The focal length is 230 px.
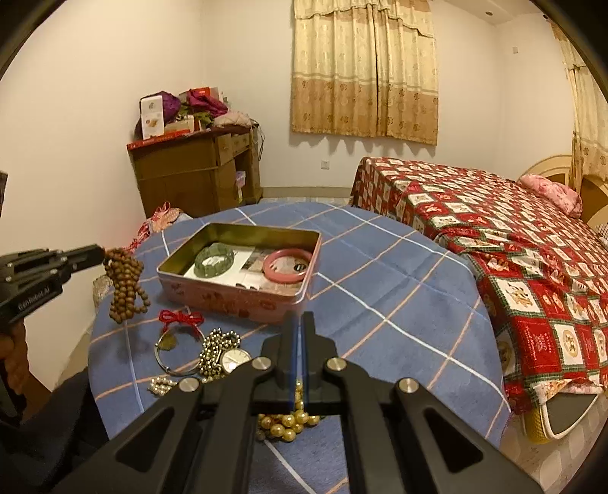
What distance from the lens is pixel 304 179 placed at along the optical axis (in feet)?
7.721

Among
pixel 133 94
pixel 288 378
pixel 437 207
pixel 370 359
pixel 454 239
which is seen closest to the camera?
pixel 288 378

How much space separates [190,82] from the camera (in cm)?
153.2

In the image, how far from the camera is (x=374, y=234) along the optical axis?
1.389 ft

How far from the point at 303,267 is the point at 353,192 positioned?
137.5 cm

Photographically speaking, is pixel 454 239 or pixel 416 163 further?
pixel 416 163

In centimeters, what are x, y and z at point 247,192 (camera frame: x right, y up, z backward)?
(-45.4, 61.9, -207.7)

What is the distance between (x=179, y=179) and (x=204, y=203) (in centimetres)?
21.8

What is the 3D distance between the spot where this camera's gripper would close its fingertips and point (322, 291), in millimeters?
179

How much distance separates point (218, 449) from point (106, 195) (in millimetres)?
1387

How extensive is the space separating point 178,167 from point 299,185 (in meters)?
1.456

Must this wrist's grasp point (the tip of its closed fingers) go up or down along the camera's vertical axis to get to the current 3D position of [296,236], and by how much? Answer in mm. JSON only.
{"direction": "up", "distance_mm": 71}

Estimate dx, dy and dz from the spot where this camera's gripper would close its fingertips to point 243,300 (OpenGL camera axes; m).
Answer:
(-0.060, -0.009, -0.119)

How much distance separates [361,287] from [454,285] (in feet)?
0.470

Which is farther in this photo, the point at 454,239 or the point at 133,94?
the point at 133,94

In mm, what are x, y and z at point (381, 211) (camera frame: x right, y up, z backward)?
(396, 225, -1028)

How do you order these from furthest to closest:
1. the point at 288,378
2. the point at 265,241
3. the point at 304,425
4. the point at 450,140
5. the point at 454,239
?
the point at 450,140, the point at 454,239, the point at 265,241, the point at 304,425, the point at 288,378

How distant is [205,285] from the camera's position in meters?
0.252

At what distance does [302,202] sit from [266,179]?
1973mm

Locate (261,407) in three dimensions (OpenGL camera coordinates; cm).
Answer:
(-1.1, -4.8, -6.4)

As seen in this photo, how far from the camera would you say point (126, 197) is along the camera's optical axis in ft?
3.576

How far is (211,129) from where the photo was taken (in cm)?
104.2

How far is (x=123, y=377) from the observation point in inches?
6.74

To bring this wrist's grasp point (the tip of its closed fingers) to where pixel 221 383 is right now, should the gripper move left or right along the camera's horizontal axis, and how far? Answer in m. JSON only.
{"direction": "left", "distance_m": 0.027}

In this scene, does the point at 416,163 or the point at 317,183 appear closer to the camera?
the point at 416,163

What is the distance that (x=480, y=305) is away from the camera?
240 mm

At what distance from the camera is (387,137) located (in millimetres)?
2005
